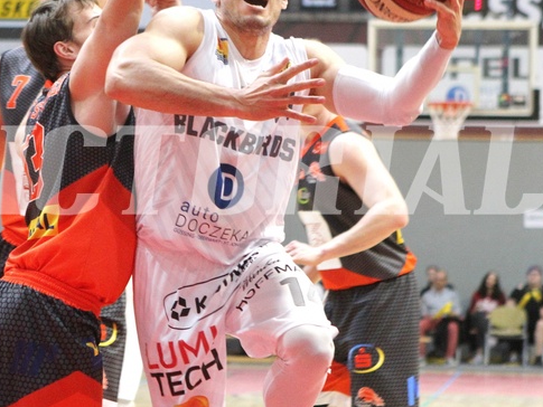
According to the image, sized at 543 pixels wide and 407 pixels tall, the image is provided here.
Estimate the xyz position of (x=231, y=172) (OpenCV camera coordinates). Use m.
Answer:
(-0.15, -0.11, 3.54)

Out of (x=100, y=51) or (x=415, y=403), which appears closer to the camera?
(x=100, y=51)

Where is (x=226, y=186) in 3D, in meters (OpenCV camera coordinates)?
(-0.17, -0.06, 3.52)

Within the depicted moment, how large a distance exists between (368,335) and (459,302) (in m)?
11.8

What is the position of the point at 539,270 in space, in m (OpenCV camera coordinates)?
(4.23, 1.05, 15.29)

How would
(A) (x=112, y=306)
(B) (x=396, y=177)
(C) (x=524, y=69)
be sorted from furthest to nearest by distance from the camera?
(B) (x=396, y=177) > (C) (x=524, y=69) > (A) (x=112, y=306)

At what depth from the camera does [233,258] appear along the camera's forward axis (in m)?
3.55

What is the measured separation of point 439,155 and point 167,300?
1331 cm

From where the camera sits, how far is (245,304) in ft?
11.3

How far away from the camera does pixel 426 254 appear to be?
1651 cm

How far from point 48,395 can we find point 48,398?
1 centimetres

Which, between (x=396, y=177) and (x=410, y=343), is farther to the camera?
(x=396, y=177)

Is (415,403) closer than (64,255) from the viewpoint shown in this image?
No

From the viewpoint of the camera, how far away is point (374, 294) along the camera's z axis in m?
4.62

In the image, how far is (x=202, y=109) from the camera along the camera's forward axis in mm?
3131

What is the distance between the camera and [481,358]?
1506cm

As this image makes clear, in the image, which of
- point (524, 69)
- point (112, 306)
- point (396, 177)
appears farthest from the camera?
point (396, 177)

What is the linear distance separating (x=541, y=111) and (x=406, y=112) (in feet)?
43.6

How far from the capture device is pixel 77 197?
3205mm

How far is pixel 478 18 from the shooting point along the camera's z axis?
1493 cm

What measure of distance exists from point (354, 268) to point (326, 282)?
16 centimetres

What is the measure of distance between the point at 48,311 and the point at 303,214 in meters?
2.17

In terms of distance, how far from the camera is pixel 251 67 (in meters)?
3.68
